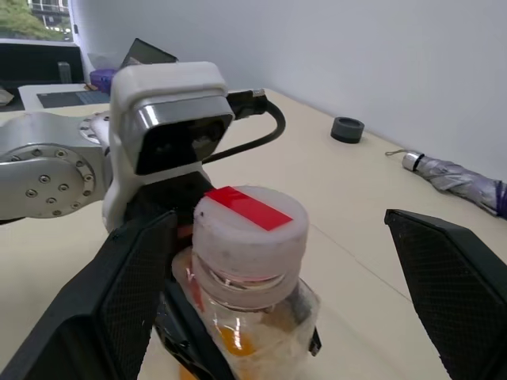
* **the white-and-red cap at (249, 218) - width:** 3.9 centimetres
